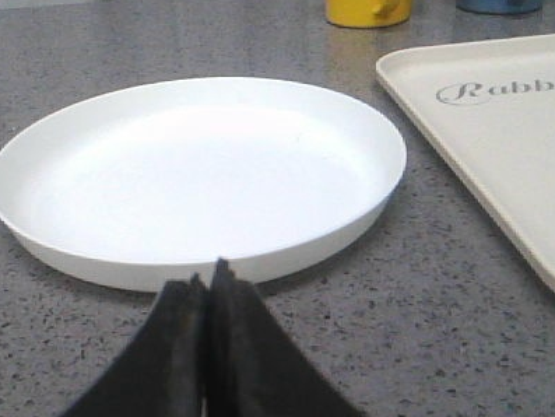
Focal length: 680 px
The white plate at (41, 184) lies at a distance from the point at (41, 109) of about 12.4 cm.
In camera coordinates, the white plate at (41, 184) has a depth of 31.8 cm.
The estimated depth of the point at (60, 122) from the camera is 35.0 cm.
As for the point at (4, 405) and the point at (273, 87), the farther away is the point at (273, 87).
